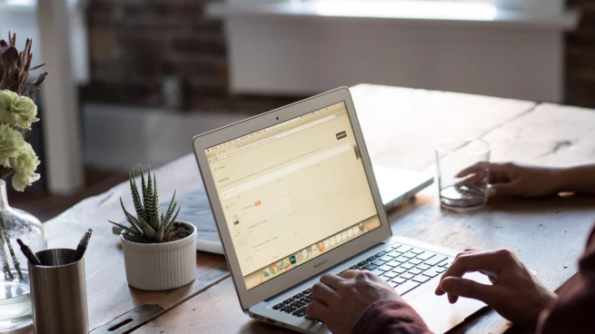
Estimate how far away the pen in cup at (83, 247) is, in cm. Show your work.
Edges: (88, 229), (76, 261)
Physical size ≈ 4.3 cm
Apparent size = sqrt((88 - 76)^2 + (261 - 229)^2) = 34 px
Focal length ≈ 1000 px
Distance from the camera = focal length * physical size / apparent size = 1000 * 4.3 / 34 = 126.5 cm
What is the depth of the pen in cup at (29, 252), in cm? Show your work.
Edges: (17, 238), (37, 265)
Physical size ≈ 4.1 cm
Apparent size = sqrt((37 - 17)^2 + (265 - 238)^2) = 34 px
Distance from the camera = focal length * physical size / apparent size = 1000 * 4.1 / 34 = 120.6 cm
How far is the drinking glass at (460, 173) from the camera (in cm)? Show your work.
Edges: (464, 137), (464, 209)
Physical size ≈ 12.4 cm
Apparent size = 209 - 137 = 72 px
Distance from the camera = focal length * physical size / apparent size = 1000 * 12.4 / 72 = 172.2 cm
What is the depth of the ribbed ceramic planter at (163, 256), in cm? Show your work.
Edges: (123, 256), (196, 256)
Physical size ≈ 10.2 cm
Apparent size = 196 - 123 = 73 px
Distance from the camera = focal length * physical size / apparent size = 1000 * 10.2 / 73 = 139.7 cm
